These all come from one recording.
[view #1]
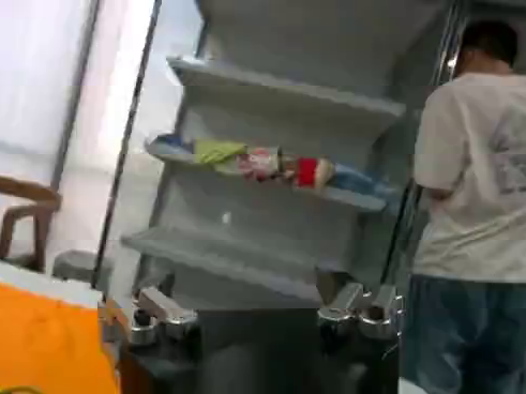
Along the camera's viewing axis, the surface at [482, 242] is 1.02 m out.
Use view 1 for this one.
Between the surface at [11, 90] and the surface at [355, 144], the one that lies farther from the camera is the surface at [11, 90].
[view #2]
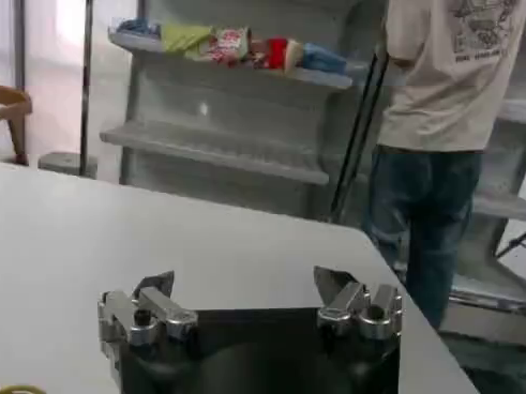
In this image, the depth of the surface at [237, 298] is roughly 0.41 m.
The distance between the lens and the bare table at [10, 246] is 0.41 m.
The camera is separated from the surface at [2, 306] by 0.31 m.
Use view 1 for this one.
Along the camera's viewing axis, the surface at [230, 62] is 1.67 m out.
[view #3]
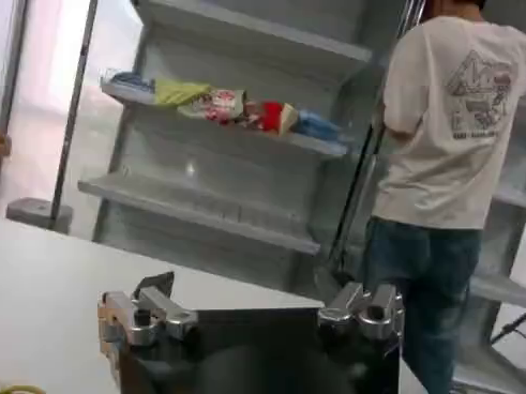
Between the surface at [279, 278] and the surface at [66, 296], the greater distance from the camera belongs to the surface at [279, 278].
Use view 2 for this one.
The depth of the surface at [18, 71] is 1.82 m.
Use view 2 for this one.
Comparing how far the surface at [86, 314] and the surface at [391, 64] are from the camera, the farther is the surface at [391, 64].
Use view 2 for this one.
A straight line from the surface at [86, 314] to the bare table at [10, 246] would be 0.16 m long.
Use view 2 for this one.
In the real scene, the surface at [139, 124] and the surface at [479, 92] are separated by 1.30 m, point to point.
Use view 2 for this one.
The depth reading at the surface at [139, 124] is 1.57 m.
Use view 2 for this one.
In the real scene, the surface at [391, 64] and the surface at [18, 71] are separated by 1.86 m, point to point.
